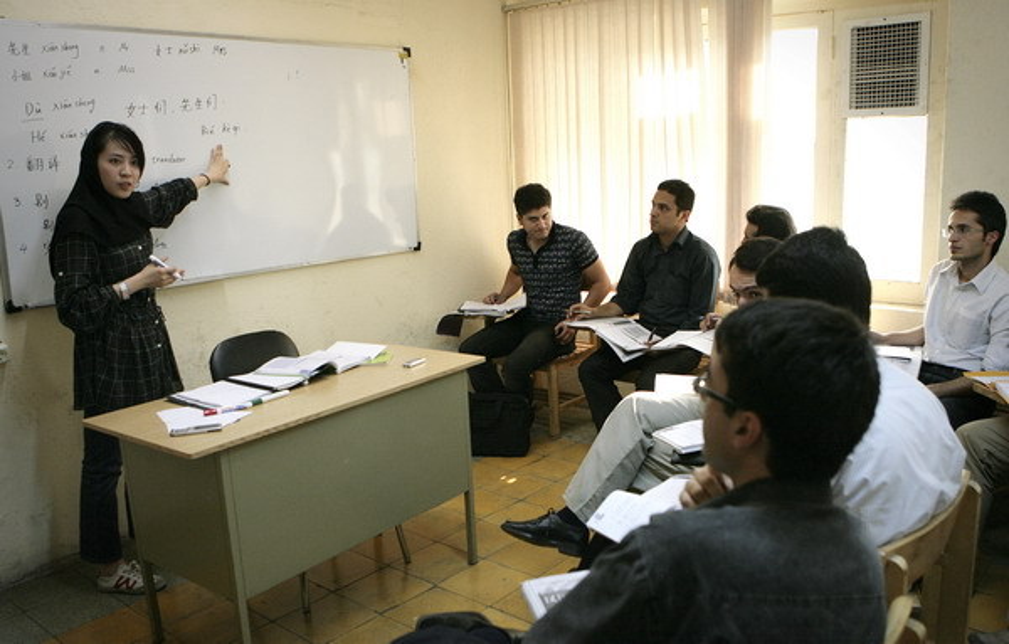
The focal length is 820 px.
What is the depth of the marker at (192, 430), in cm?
230.7
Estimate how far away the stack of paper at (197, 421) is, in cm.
239.3
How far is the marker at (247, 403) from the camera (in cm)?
255.1
